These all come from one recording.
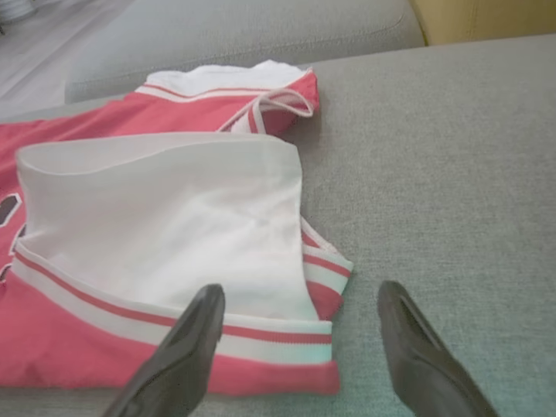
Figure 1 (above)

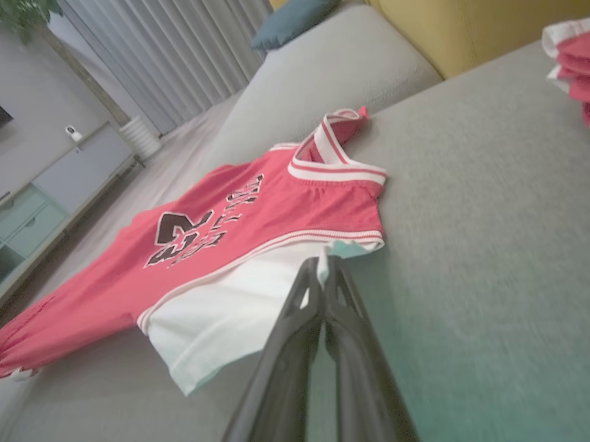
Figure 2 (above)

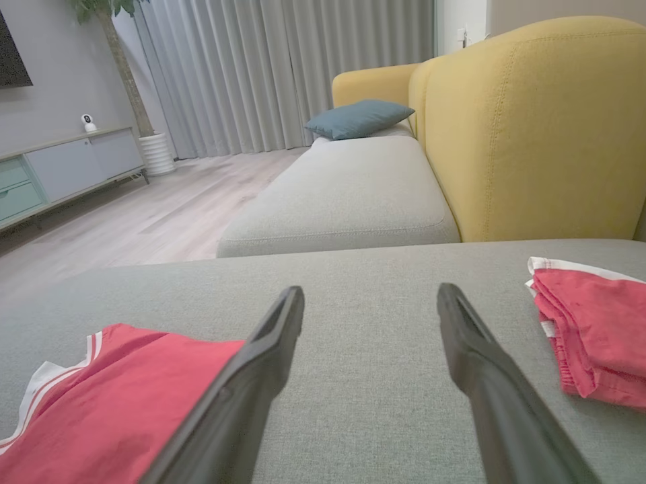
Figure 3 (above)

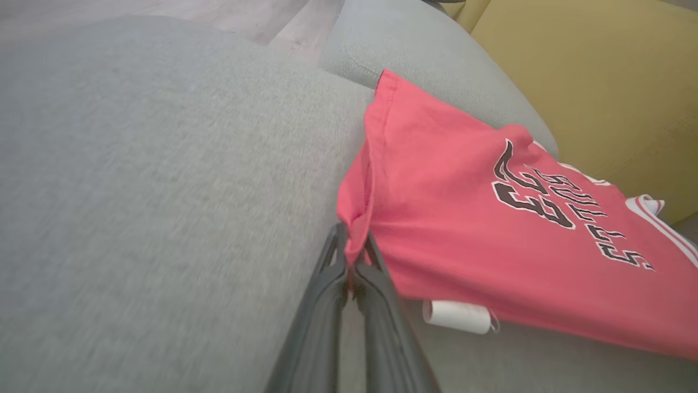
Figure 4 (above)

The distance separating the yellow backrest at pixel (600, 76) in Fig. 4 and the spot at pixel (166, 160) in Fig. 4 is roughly 0.87 m.
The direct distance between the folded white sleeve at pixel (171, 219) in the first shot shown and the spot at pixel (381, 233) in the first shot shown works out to 0.10 m.
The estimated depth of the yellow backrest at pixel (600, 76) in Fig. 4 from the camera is 0.59 m.
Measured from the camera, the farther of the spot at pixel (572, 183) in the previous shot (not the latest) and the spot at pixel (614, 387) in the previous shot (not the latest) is the spot at pixel (572, 183) in the previous shot (not the latest).
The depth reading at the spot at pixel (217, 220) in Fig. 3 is 2.01 m.
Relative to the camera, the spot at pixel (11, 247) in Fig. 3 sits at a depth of 2.17 m.
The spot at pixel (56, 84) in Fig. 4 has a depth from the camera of 0.16 m.
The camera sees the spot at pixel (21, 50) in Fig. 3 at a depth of 2.61 m.
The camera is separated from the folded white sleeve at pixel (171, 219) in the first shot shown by 0.18 m.
